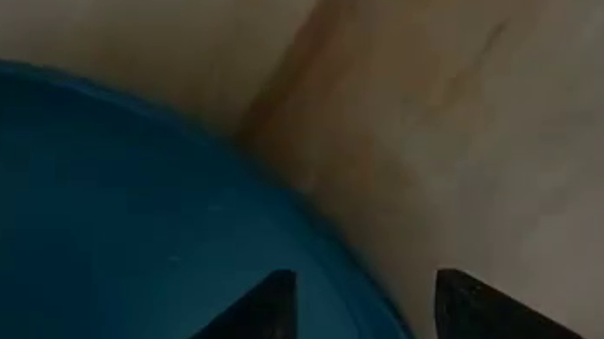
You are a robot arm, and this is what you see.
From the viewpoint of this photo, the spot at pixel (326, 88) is 12.4 centimeters away.
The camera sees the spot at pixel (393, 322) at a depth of 12.4 centimeters.
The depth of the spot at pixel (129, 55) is 13.1 centimeters.
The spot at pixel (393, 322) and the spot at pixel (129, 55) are 8.6 centimeters apart.
